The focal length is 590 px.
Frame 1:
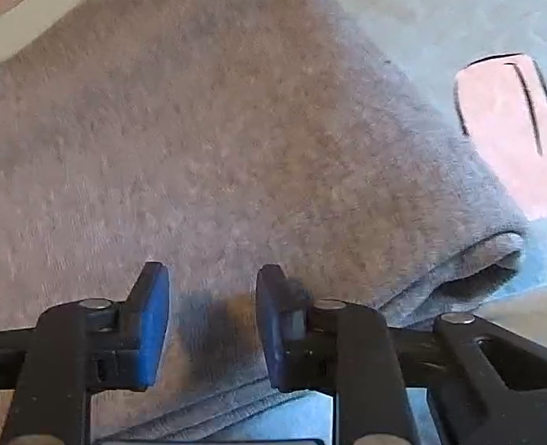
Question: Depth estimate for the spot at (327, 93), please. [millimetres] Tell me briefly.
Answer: Estimated at 220 millimeters.

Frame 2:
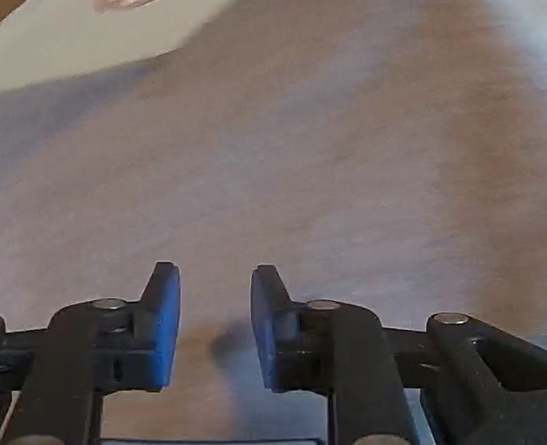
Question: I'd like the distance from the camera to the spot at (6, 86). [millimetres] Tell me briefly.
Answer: I'd say 475 millimeters.

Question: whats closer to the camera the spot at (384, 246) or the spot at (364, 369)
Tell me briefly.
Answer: It looks like the spot at (364, 369) is nearer.

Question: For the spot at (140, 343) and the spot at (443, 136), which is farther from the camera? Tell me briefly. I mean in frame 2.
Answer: The spot at (443, 136), I'd say.

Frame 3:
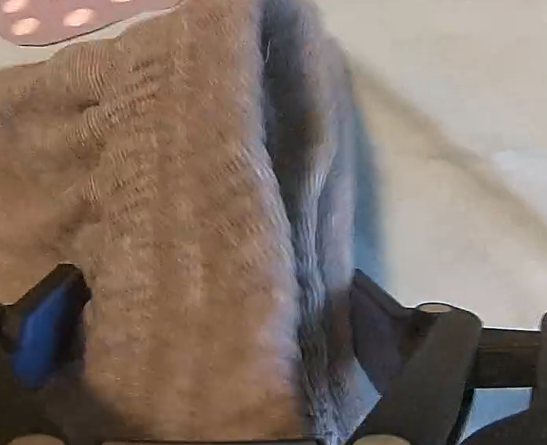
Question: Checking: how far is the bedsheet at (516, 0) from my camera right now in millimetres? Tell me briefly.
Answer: About 252 millimeters.

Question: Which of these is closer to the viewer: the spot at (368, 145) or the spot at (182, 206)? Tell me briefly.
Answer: I'd say the spot at (182, 206).

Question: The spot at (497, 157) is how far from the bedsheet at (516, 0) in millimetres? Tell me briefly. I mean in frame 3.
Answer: Just about 95 millimeters.

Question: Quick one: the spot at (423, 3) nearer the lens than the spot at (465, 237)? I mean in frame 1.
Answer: no

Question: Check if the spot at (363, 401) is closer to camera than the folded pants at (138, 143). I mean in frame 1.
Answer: yes

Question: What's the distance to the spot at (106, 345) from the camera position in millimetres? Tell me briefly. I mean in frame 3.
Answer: 121 millimeters.

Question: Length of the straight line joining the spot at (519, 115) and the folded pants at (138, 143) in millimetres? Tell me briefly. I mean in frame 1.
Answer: It's about 150 millimeters.

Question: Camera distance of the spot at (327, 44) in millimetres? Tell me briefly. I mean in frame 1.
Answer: 235 millimeters from the camera.

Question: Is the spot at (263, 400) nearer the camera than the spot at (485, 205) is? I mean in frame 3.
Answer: yes

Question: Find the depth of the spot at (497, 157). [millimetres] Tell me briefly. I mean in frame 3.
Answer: Maybe 212 millimeters.

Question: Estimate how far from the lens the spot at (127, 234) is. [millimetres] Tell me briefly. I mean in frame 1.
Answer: The camera is 192 millimeters from the spot at (127, 234).

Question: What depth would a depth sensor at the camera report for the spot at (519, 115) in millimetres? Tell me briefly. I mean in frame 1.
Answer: It's 207 millimeters away.

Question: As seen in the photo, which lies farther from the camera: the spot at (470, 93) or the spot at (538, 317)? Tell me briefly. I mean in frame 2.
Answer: That's the spot at (470, 93).

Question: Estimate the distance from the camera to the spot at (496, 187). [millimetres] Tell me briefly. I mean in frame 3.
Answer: Looks like 206 millimeters.

